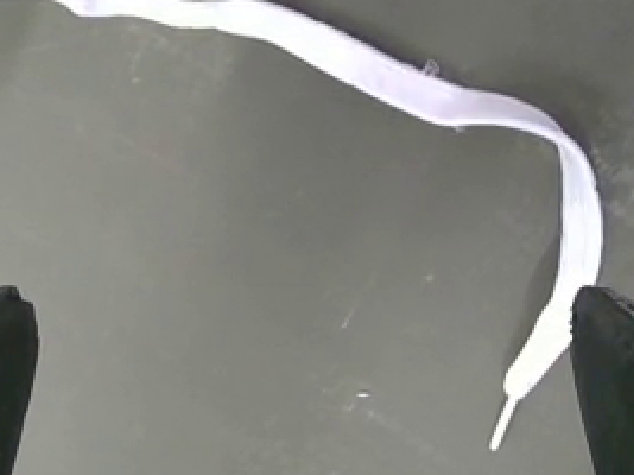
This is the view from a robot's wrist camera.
> Compute the depth of point <79, 321> in camera coordinates. Use centimetres.
24.4
> What's the depth to point <378, 160>? Use centimetres.
20.5
> Depth check: which is nearer the camera, point <611, 421> or point <459, 219>?
point <611, 421>
